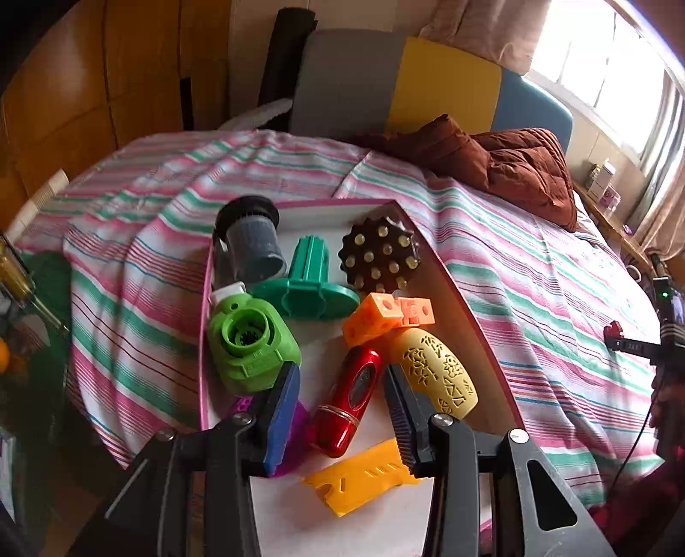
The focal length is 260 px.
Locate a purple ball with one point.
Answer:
(296,433)

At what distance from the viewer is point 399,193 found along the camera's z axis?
1.109 feet

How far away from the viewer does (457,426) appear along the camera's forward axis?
0.233ft

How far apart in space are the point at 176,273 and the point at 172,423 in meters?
0.143

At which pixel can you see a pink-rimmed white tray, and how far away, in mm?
(446, 307), 206 mm

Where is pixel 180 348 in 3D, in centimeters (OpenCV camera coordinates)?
(-12.1, 3.7, 17.0)

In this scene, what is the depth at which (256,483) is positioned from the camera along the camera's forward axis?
0.121 metres

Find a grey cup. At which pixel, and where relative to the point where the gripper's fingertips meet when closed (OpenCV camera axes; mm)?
[253,244], offset (-64, -75, 54)

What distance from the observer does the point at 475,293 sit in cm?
23.3

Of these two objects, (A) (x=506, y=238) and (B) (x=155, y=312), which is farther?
(A) (x=506, y=238)

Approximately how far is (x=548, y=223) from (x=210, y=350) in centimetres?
61.2

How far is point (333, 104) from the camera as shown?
0.787m

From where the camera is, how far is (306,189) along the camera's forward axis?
319 mm

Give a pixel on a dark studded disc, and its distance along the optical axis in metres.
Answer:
[379, 253], 0.194 metres

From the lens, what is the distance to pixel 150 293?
0.197 m

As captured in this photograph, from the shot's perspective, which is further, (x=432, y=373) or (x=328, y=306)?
(x=328, y=306)

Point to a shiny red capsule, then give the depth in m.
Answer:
(351, 405), 0.135 m

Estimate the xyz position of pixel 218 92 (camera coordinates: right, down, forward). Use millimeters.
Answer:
(-609, -1031, 902)

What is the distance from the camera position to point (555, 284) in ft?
0.928

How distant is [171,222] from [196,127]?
1.034 metres

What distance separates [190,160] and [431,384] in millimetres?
487

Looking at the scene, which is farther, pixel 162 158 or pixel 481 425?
pixel 162 158
